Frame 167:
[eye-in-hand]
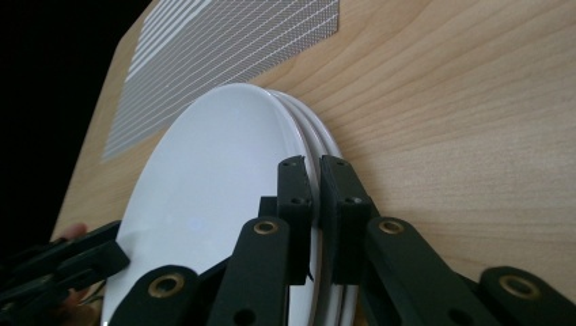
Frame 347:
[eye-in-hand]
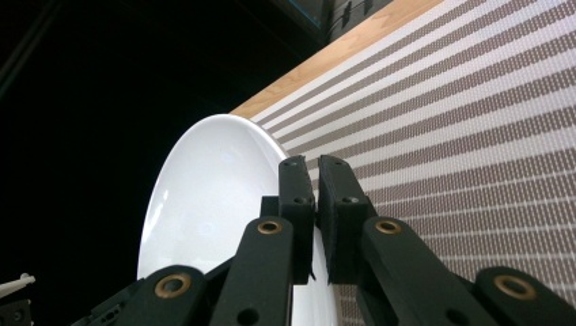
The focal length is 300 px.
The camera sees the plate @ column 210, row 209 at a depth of 21cm.
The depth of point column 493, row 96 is 18cm.
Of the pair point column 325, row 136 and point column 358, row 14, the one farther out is point column 358, row 14.
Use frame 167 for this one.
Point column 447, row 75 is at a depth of 12cm.
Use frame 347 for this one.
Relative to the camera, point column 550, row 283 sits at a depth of 13cm.
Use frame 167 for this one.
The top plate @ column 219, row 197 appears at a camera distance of 19cm.
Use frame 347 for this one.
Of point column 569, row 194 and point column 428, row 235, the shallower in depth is point column 569, row 194.
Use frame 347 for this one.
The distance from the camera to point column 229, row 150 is 21cm.
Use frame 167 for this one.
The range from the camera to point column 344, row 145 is 15cm.
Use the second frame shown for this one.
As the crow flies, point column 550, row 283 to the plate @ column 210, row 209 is 19cm.
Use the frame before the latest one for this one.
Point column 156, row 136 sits 33cm from the camera.
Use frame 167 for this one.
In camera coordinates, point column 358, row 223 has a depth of 7cm.
